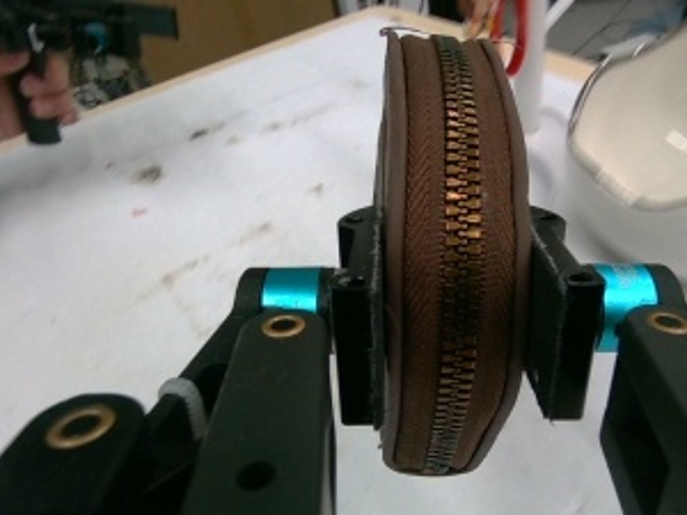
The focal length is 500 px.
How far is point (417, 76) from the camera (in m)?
0.105
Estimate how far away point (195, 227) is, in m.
0.352
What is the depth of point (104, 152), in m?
0.459
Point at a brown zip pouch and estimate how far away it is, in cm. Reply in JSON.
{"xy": [452, 175], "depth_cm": 9.4}
